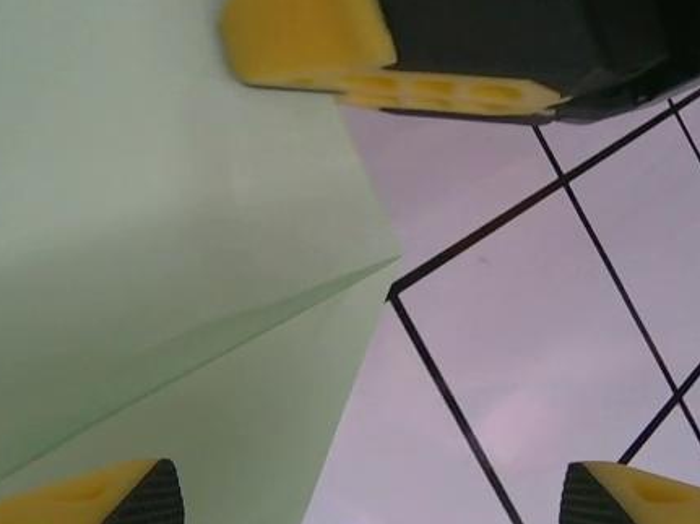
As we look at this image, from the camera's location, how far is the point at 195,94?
12.7 centimetres

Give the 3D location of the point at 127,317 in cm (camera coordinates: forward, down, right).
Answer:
(12.3, 1.0, -4.2)

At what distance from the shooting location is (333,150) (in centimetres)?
13.8

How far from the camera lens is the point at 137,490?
80 millimetres

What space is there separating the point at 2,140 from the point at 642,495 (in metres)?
0.115

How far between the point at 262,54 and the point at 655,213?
0.728 feet

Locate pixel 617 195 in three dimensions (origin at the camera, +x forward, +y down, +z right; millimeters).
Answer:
(272, -29, 115)

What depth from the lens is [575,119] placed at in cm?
13.9

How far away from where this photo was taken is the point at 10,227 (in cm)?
11.3

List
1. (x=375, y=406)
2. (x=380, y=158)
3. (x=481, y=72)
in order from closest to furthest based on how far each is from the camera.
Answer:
(x=481, y=72), (x=375, y=406), (x=380, y=158)

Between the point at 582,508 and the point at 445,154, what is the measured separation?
0.160m

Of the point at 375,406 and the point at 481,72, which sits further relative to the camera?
the point at 375,406

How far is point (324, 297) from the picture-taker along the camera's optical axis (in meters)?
0.139

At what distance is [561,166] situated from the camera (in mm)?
258

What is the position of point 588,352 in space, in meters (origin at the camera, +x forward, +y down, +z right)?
(0.240, 0.034, 0.090)

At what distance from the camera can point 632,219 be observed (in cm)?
27.2

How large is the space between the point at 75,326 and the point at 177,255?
23 mm

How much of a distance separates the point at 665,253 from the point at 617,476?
0.224 metres

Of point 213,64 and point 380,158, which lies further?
point 380,158

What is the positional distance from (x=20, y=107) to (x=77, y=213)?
21mm

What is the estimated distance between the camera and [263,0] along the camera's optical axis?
0.118 metres

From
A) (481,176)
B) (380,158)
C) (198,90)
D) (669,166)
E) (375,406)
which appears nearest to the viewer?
(198,90)

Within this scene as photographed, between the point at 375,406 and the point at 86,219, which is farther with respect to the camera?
the point at 375,406
